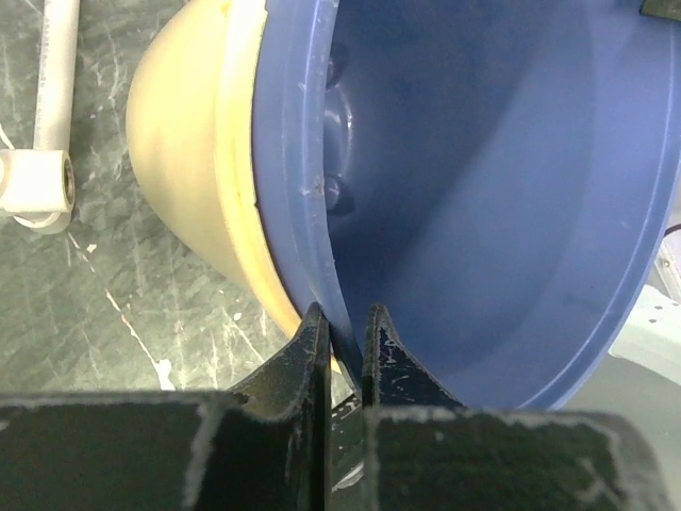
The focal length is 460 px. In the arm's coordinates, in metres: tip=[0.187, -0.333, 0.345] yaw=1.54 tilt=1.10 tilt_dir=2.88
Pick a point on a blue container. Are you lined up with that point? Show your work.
Blue container: pixel (469, 122)
Spot straight below the gripper: (230, 325)
Error right in the image ~ 0.096 m
Error up in the image ~ 0.115 m
Image right, in the arm's axes = (cos(yaw), sin(yaw)) = (cos(1.54), sin(1.54)) = (0.031, 1.000)
Image up, in the arm's axes = (-sin(yaw), cos(yaw)) = (-1.000, 0.031)
Move = error right * image right + error up * image up = 0.096 * (0.031, 1.000) + 0.115 * (-1.000, 0.031) = (-0.112, 0.100) m
Target = tip + move = (0.187, -0.333) + (-0.112, 0.100) = (0.075, -0.233) m
Length of the move = sqrt((-0.112)**2 + 0.100**2) = 0.150 m
Lined up (within 0.02 m)? 0.150 >= 0.02, so no
